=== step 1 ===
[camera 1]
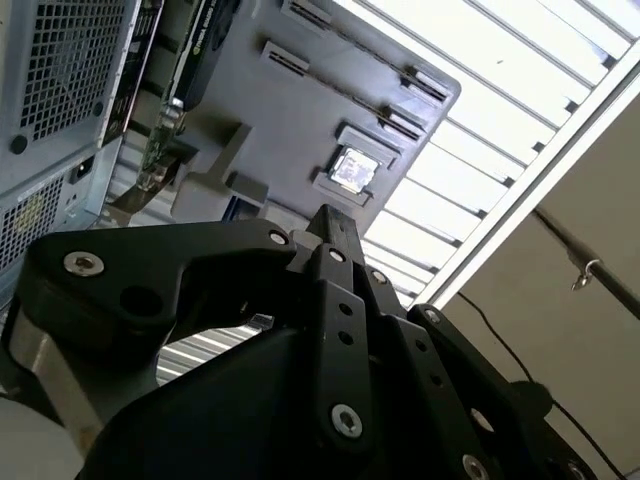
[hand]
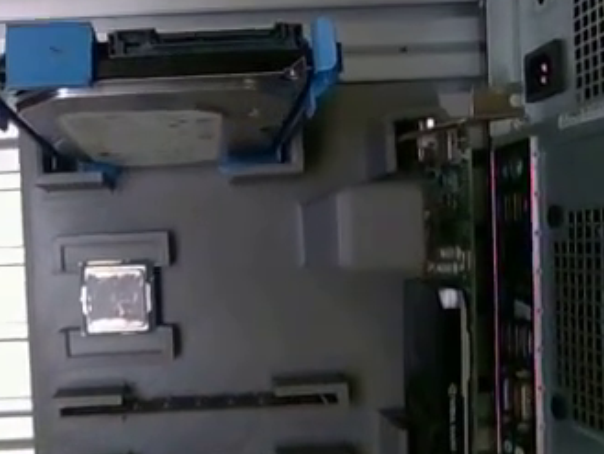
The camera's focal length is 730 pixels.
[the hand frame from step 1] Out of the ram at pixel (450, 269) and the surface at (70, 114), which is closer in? The surface at (70, 114)
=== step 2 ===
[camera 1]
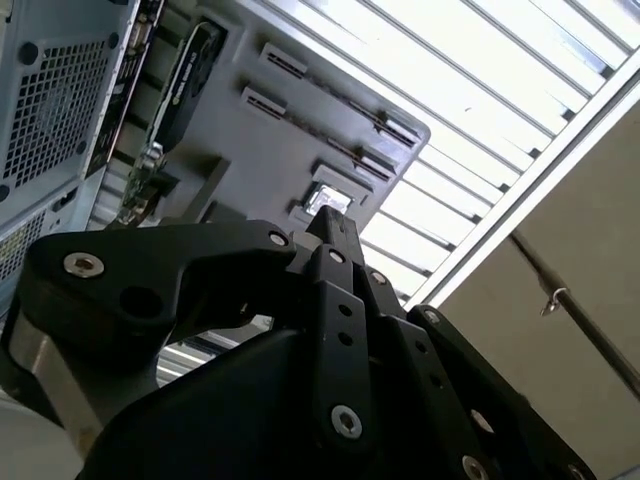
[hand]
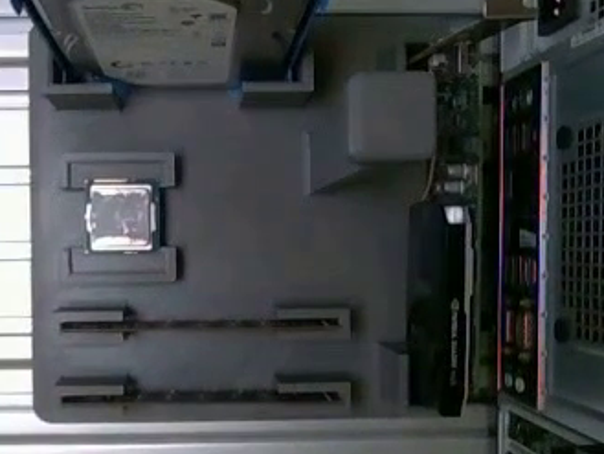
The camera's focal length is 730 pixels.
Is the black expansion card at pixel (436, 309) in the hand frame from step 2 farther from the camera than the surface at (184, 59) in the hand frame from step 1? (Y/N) Y
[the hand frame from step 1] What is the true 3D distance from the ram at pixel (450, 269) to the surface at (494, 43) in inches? 5.3 inches
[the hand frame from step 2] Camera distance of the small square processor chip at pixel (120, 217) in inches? 13.8 inches
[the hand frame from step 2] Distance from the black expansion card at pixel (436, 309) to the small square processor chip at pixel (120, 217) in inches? 6.1 inches
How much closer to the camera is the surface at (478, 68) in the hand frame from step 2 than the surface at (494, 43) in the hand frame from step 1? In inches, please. 3.0 inches
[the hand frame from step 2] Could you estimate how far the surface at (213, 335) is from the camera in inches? 14.4 inches
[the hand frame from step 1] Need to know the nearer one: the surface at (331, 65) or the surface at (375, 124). The surface at (331, 65)
